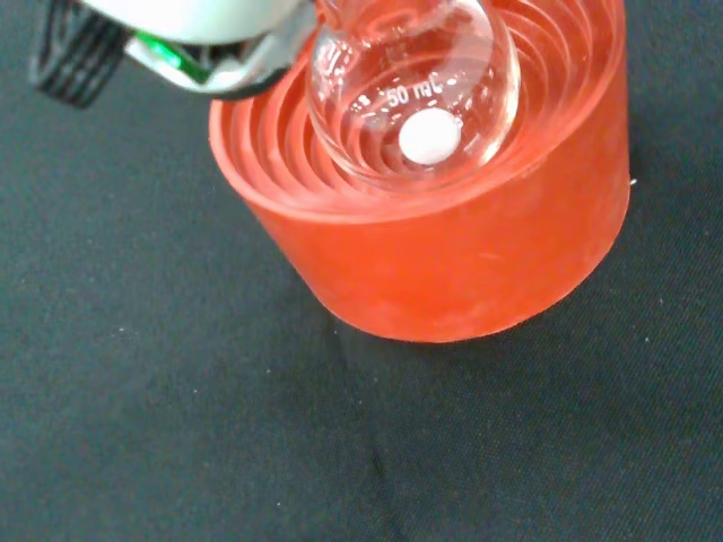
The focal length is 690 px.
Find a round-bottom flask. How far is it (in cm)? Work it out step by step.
Position in the image: (412, 81)
Edge pixels: (308, 94), (517, 94)
Size in pixels = 517 - 308 = 209 px
Real size ~ 4.5 cm
Distance from the camera = focal length * real size / size in pixels = 690 * 4.5 / 209 = 14.9 cm
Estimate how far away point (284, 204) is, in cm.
14.3
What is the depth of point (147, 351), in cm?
19.7
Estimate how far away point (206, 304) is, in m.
0.20
